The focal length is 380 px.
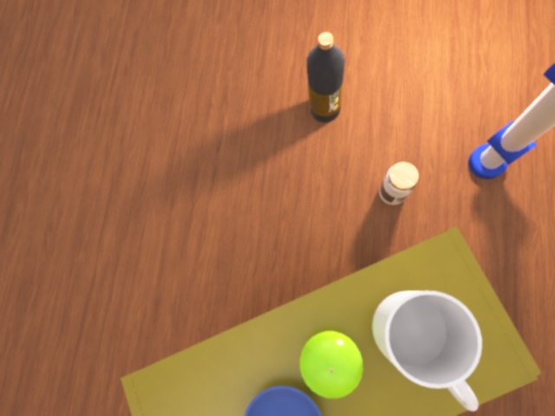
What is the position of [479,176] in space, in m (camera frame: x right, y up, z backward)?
(0.525, 0.082, -0.994)

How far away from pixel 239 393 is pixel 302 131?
79.9 cm

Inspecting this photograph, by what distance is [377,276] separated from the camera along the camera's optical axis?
0.43m

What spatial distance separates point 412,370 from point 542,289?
2.475 ft

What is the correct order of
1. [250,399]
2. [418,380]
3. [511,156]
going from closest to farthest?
1. [418,380]
2. [250,399]
3. [511,156]

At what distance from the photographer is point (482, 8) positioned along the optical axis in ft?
3.64

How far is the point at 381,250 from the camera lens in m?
0.99

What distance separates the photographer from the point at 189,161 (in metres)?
1.11

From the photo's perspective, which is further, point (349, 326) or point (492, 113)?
point (492, 113)

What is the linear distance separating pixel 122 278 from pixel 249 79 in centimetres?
68.4

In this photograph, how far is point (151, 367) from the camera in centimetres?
44.3

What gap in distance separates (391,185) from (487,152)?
0.27m

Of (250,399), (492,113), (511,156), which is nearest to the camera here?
(250,399)

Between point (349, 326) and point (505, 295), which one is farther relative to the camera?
point (505, 295)

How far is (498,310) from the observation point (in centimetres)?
41.2

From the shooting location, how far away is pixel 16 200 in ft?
3.78

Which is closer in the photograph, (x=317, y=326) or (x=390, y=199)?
(x=317, y=326)

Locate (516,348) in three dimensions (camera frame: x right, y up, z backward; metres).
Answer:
(0.252, -0.148, -0.402)

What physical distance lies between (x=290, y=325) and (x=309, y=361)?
64 millimetres

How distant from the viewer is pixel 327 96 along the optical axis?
946mm

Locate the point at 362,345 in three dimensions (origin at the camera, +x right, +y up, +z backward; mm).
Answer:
(94, -152, -421)

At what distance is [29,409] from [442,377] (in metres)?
1.12

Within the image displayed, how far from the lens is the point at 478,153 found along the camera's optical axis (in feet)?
3.23
